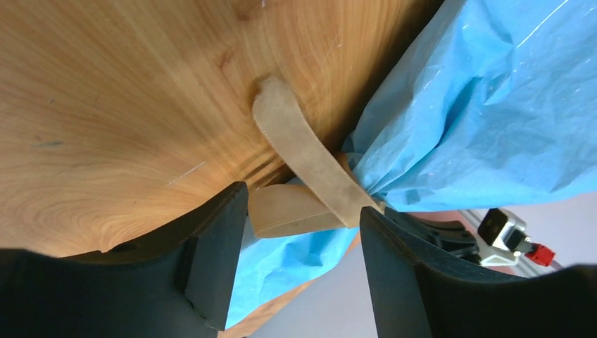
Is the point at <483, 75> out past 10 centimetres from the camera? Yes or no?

Yes.

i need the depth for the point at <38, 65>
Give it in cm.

The depth is 8.6 centimetres.

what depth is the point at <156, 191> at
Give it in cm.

Maybe 15.7 centimetres.

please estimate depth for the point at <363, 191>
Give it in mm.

Roughly 200 millimetres.

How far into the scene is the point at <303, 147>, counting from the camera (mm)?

The point at <303, 147> sits about 174 millimetres away.

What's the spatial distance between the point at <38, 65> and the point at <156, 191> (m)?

Roughly 0.081 metres in a straight line.

